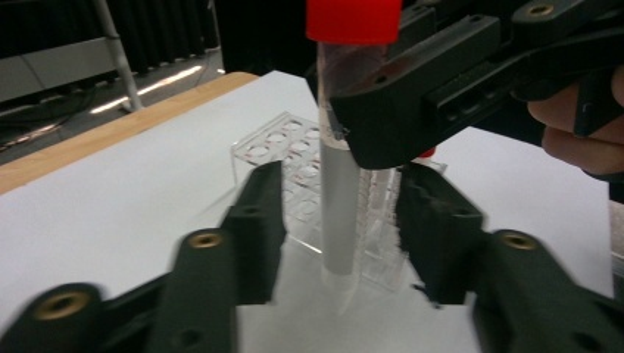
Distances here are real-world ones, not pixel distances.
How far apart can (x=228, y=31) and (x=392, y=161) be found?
4.866 ft

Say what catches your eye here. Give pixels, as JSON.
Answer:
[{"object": "clear plastic rack", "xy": [309, 180]}]

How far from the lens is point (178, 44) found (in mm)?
2220

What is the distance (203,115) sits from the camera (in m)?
0.45

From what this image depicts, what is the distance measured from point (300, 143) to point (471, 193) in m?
0.19

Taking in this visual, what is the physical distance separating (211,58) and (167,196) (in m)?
2.33

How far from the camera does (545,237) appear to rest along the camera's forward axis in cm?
28.5

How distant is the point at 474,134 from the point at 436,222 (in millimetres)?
400

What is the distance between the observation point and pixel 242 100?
19.13 inches

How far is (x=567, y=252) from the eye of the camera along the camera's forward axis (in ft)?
0.90

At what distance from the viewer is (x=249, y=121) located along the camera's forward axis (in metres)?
0.44

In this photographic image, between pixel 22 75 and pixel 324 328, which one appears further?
pixel 22 75

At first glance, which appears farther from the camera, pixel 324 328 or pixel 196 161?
pixel 196 161

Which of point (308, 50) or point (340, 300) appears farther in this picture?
point (308, 50)

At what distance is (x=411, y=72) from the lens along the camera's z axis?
0.219 ft

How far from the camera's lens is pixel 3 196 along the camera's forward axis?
0.31m

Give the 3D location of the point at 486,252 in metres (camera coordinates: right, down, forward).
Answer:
(0.038, 0.016, 0.069)

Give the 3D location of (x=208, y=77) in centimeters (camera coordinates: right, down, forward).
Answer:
(-68.5, -65.9, 210.2)
